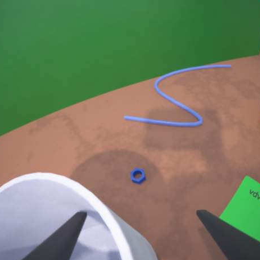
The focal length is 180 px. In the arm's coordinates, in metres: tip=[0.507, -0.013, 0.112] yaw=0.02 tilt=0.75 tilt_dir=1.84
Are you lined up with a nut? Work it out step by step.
Nut: at (136, 172)
Spot straight below the gripper: (150, 226)
Error right in the image ≈ -0.011 m
Error up in the image ≈ 0.052 m
Image right, in the arm's axes = (cos(yaw), sin(yaw)) = (cos(0.02), sin(0.02)) = (1.000, 0.020)
Image up, in the arm's axes = (-sin(yaw), cos(yaw)) = (-0.020, 1.000)
Move = error right · image right + error up · image up = -0.011 · (1.000, 0.020) + 0.052 · (-0.020, 1.000) = (-0.012, 0.052) m
Target = tip + move = (0.507, -0.013) + (-0.012, 0.052) = (0.495, 0.039) m
Distance to move = √((-0.012)² + 0.052²) = 0.053 m
Lined up (within 0.02 m)? 0.053 ≥ 0.02, so no
